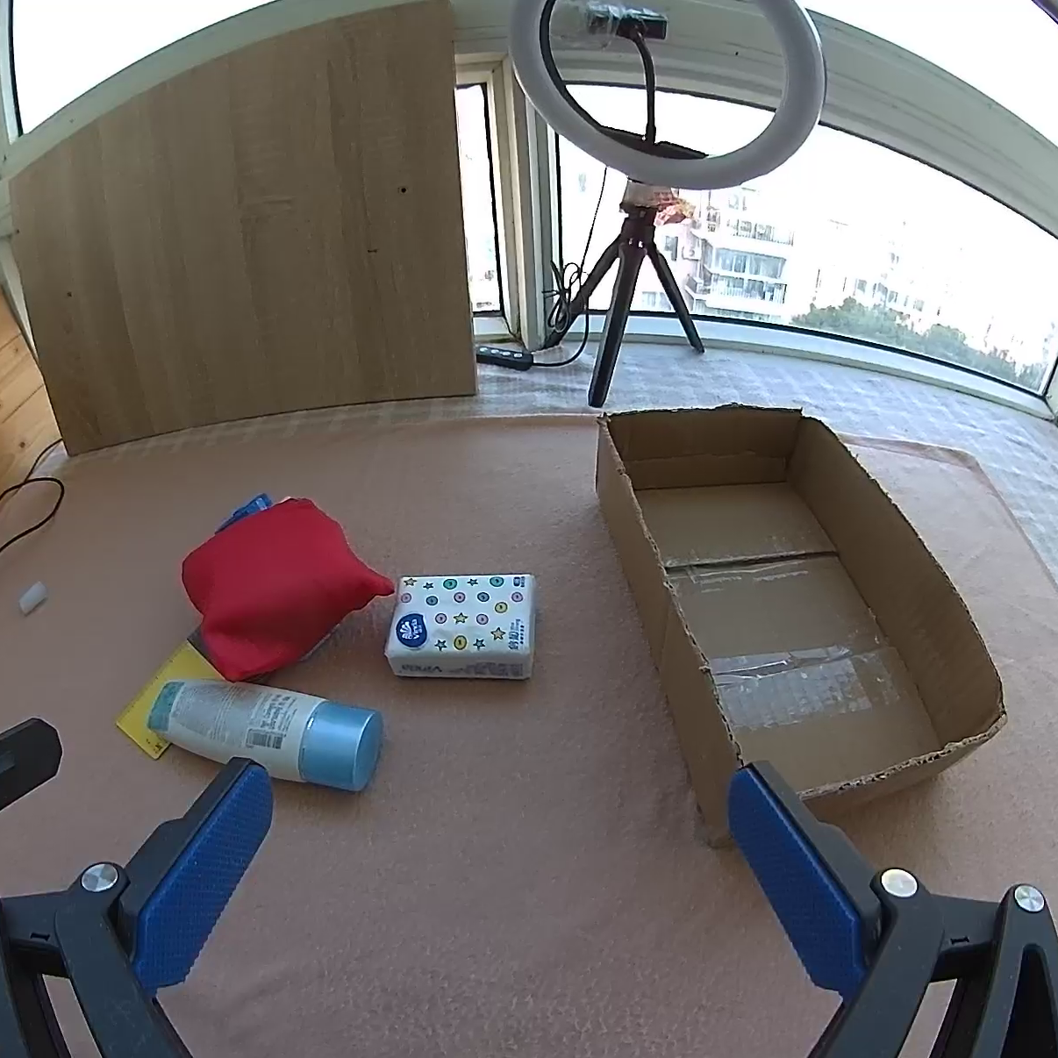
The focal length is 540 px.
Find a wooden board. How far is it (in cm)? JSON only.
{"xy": [249, 241], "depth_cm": 38.9}
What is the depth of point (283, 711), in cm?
25.1
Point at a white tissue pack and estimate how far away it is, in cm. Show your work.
Location: (468, 625)
Edges: (391, 622), (533, 626)
Span in the image = √((533 − 391)² + (626 − 622)²) = 142 px
True span ≈ 7.5 cm
Distance = focal length × true span ÷ span in the image = 540 × 7.5 ÷ 142 = 28.5 cm
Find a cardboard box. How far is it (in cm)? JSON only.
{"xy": [810, 637], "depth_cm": 28.4}
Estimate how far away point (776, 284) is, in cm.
51.7
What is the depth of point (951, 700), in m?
0.220
